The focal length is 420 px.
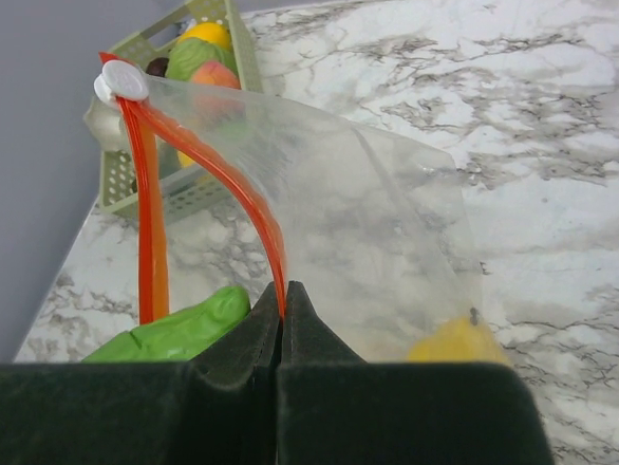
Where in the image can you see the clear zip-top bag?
(386, 236)

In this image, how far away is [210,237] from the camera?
501 millimetres

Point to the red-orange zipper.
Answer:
(254,209)

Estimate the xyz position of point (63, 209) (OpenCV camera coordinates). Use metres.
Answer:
(-0.381, -0.035, 0.633)

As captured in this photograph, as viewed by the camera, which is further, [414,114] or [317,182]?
[414,114]

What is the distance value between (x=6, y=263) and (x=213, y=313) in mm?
607

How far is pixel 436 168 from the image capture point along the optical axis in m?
0.412

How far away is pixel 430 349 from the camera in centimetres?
34.6

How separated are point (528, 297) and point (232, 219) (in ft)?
1.058

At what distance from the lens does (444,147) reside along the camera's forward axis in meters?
0.422

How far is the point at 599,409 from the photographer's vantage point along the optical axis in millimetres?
294

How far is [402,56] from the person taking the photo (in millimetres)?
490

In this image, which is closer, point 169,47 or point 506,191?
point 506,191

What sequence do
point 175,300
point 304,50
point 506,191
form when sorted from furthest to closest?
point 304,50, point 175,300, point 506,191

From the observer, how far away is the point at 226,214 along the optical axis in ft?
1.658

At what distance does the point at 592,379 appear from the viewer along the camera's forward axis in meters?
0.302

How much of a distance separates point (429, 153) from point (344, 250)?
0.134 meters

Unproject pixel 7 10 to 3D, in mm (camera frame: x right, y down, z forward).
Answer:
(-391, -288, 530)

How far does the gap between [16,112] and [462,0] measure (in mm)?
593
